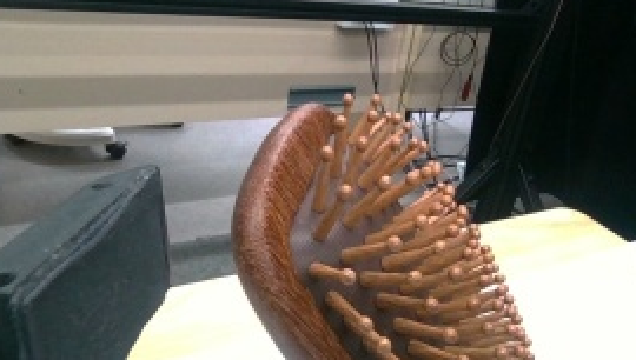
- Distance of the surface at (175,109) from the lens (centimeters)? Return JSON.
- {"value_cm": 134}
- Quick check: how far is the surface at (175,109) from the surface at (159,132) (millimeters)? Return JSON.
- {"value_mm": 724}
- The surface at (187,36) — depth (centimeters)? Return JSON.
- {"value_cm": 125}
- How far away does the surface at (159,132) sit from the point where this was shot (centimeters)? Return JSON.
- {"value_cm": 202}
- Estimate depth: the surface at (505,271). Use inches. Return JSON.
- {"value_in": 17}
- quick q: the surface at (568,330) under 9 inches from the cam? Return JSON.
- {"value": false}
